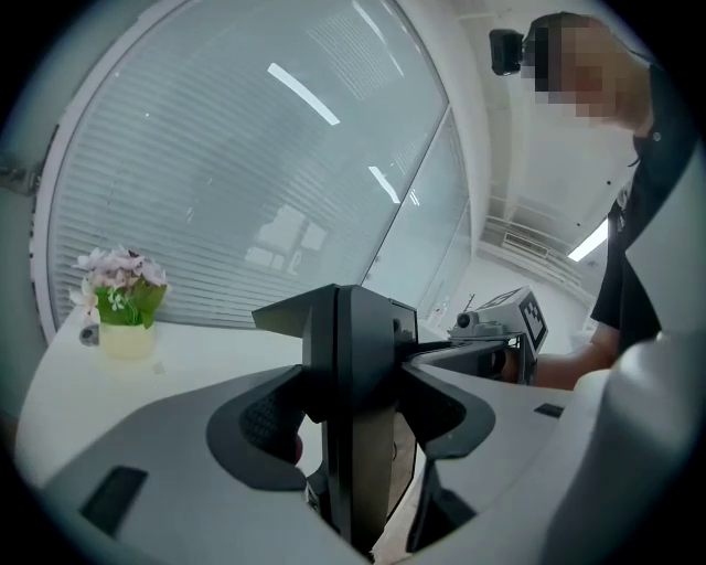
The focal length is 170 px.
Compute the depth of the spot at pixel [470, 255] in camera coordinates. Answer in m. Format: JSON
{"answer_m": 2.597}

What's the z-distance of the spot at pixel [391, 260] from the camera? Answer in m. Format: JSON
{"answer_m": 0.969}

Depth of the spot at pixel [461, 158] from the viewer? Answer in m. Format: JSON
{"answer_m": 1.111}

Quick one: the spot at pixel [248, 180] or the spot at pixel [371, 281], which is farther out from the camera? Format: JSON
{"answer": "spot at pixel [371, 281]"}

